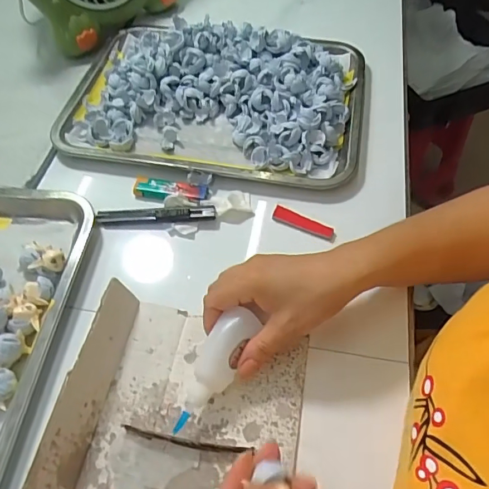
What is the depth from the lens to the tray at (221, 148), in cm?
54.2
